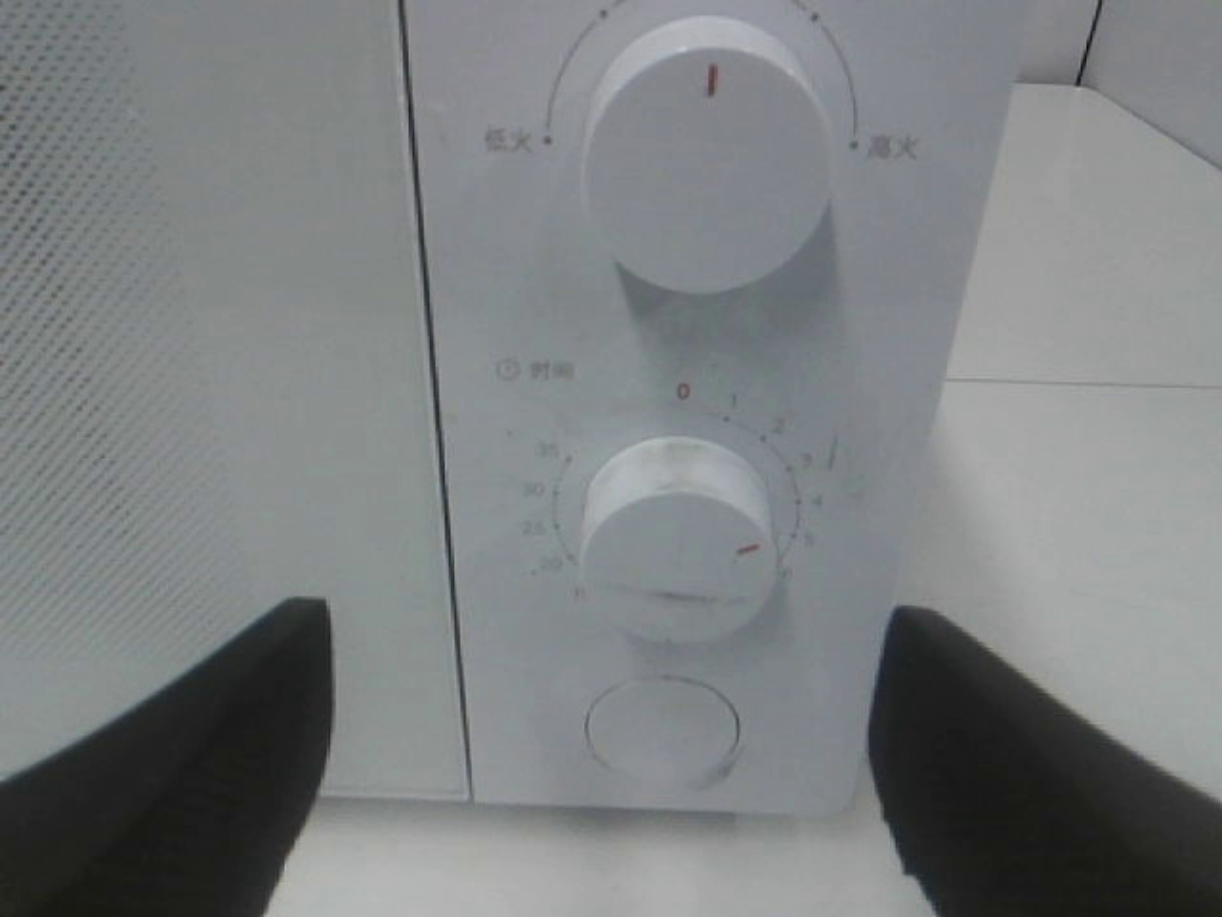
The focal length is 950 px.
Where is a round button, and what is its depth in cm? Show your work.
Location: (663, 726)
Opposite edges: (588, 711), (736, 748)
Size in the image = √((736 − 588)² + (748 − 711)²) = 153 px
Physical size ≈ 3.6 cm
Distance = focal length × physical size ÷ size in the image = 950 × 3.6 ÷ 153 = 22.4 cm
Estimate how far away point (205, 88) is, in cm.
14.9
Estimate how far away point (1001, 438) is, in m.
0.416
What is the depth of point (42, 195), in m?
0.158
